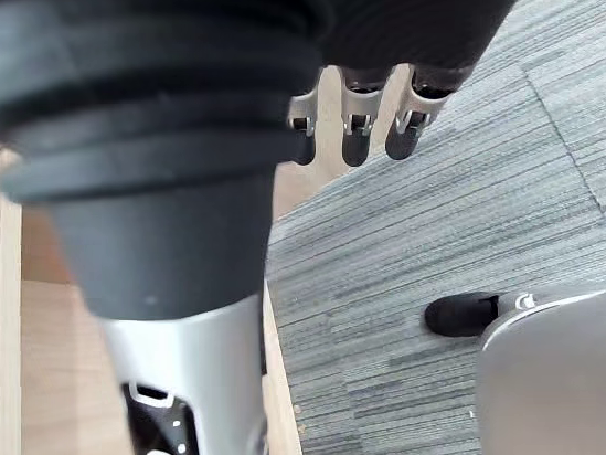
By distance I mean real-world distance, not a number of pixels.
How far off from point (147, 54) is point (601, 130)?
2.314 feet

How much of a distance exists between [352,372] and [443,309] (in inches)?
7.99

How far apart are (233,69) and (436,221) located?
61.4cm

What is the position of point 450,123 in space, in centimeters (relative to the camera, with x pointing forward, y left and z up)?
(64.3, -28.2, 19.9)

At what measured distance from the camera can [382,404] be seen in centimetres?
57.1

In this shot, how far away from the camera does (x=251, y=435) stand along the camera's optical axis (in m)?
0.07

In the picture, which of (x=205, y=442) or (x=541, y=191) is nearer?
(x=205, y=442)

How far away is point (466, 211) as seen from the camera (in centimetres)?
58.9

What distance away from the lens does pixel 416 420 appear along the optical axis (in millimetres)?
541

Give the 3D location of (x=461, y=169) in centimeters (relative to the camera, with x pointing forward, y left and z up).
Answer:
(61.1, -29.0, 10.6)

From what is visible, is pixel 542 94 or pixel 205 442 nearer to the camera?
pixel 205 442

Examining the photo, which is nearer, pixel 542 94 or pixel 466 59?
pixel 466 59

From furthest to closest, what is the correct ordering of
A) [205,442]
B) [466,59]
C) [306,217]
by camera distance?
[306,217] > [466,59] > [205,442]

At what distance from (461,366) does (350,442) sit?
0.787 feet

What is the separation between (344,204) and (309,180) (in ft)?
0.30

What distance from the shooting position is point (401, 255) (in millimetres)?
623

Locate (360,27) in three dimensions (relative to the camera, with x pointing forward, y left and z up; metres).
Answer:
(0.070, -0.012, 0.041)

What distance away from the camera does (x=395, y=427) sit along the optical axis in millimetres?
552

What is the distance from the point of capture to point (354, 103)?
16.0 centimetres

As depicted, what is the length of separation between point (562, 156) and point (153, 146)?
67.5 centimetres

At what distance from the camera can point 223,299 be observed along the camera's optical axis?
6.1 centimetres

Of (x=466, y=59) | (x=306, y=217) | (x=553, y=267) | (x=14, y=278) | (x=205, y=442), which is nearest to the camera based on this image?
(x=205, y=442)

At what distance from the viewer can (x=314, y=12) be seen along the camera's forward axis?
58 mm
